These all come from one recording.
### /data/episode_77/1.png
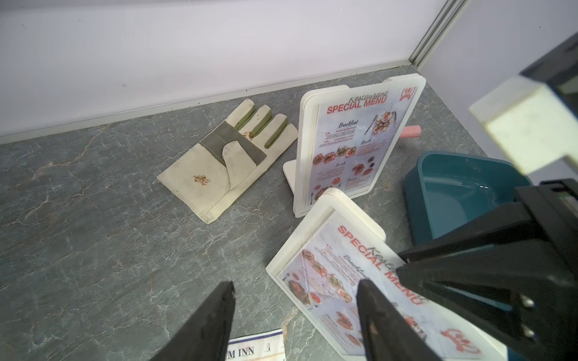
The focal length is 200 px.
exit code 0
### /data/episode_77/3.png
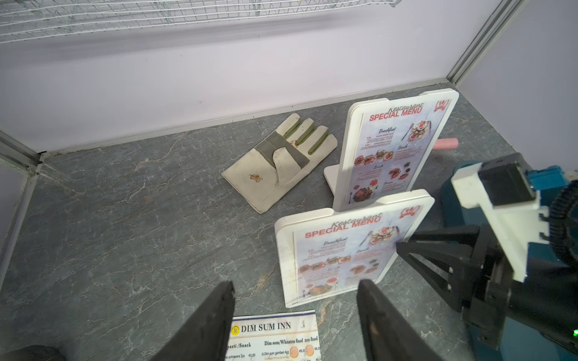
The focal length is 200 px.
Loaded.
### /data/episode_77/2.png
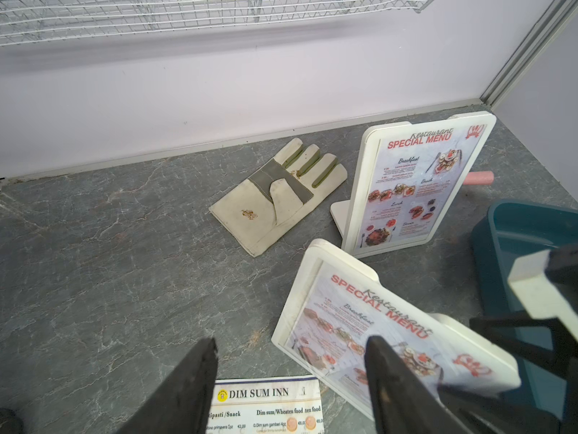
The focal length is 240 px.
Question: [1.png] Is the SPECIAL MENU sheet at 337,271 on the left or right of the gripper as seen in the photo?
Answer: Right

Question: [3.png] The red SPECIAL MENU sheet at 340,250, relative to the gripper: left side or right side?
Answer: Right

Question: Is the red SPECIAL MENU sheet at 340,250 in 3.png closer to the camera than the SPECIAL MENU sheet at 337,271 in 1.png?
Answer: No

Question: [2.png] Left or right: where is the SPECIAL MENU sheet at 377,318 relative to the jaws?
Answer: Right

